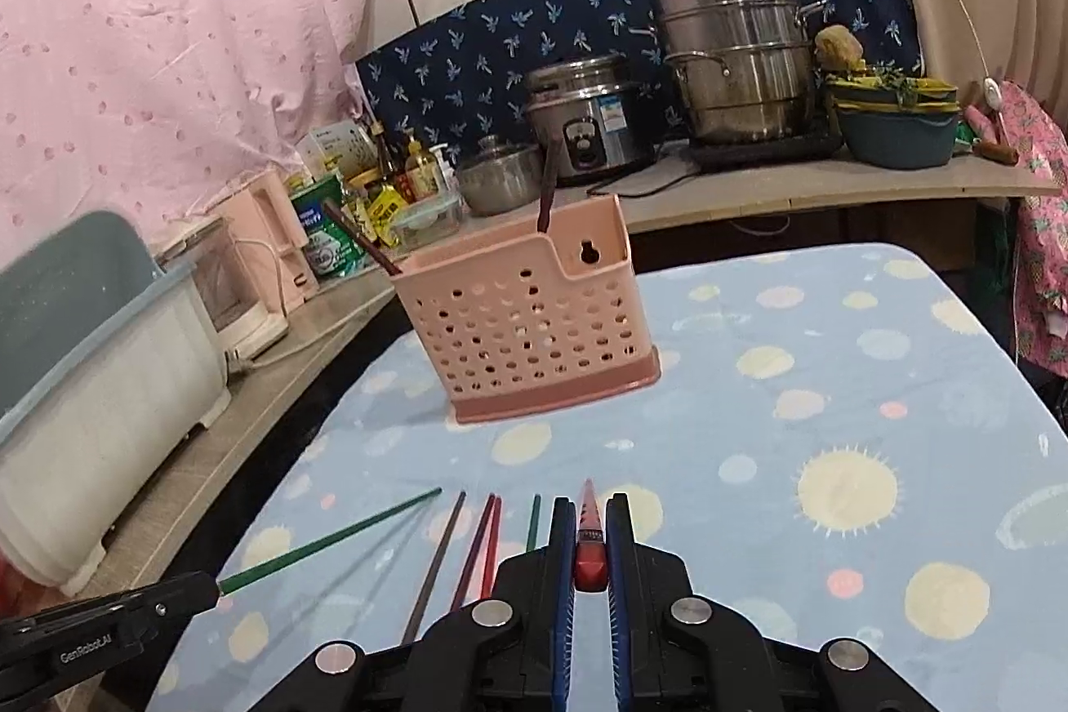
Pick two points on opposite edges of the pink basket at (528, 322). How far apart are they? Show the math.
Physical span ~ 16.2 cm
Edge pixels: (502, 224), (548, 409)
Span in pixels = sqrt((548 - 502)**2 + (409 - 224)**2) = 191 px
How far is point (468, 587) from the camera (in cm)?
29.2
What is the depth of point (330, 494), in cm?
41.3
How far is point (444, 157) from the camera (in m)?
1.269
